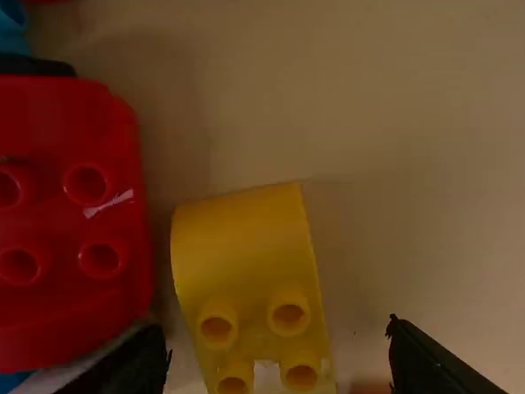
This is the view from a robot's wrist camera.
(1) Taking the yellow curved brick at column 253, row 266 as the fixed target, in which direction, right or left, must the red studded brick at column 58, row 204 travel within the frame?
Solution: right
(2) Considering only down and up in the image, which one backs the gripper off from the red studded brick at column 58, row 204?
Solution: down
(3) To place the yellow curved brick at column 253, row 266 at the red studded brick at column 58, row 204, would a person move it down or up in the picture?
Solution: up
